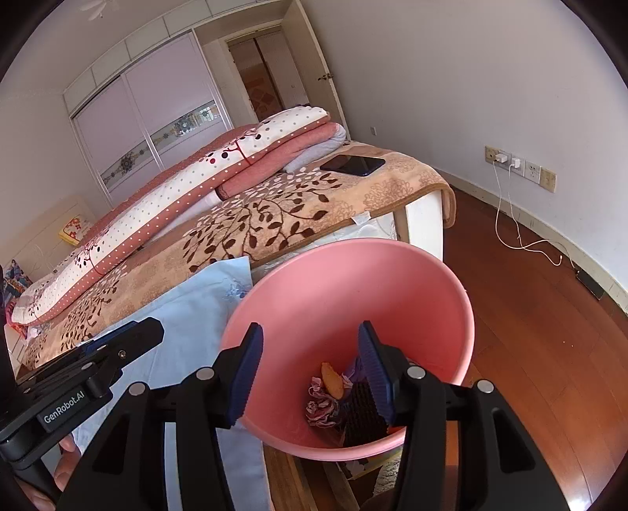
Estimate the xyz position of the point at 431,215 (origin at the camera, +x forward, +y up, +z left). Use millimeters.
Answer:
(460, 109, -252)

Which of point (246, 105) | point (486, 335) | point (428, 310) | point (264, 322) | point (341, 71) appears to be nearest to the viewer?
point (428, 310)

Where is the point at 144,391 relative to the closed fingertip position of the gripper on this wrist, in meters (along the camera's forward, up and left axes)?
(-0.068, -0.007, 0.060)

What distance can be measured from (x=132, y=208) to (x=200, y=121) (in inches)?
80.34

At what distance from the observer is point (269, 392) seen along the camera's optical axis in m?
0.24

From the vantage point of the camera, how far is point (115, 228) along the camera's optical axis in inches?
21.77

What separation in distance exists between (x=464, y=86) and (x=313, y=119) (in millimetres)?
952

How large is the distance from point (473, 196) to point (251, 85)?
3145mm

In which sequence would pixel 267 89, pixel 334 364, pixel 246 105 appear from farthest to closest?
pixel 267 89 → pixel 246 105 → pixel 334 364

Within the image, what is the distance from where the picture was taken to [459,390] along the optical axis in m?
0.07

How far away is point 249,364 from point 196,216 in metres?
0.61

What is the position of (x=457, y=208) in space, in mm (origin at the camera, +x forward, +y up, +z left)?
(1091, 312, -773)

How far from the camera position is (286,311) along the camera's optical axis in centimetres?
29.1

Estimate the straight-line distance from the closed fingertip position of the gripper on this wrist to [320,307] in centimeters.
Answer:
18.5

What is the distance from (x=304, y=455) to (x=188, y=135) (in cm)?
275.5

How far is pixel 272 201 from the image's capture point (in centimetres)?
48.8

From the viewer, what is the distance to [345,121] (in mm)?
2249

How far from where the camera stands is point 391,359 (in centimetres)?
8.6

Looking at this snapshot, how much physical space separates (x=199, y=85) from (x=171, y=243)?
2.32 meters

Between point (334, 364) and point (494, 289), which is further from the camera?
point (494, 289)

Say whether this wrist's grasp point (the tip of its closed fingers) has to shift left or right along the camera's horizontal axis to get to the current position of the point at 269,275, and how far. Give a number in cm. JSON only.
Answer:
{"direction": "left", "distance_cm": 4.9}

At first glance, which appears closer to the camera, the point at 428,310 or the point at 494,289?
the point at 428,310

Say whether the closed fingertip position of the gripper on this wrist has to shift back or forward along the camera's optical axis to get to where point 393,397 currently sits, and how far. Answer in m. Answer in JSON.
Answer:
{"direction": "back", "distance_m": 0.059}

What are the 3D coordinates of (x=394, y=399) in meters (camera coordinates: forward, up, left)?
(0.070, -0.044, -0.028)

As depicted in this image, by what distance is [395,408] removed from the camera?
0.07m

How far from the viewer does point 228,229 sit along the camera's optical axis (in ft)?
1.53

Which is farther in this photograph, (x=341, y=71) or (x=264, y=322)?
(x=341, y=71)
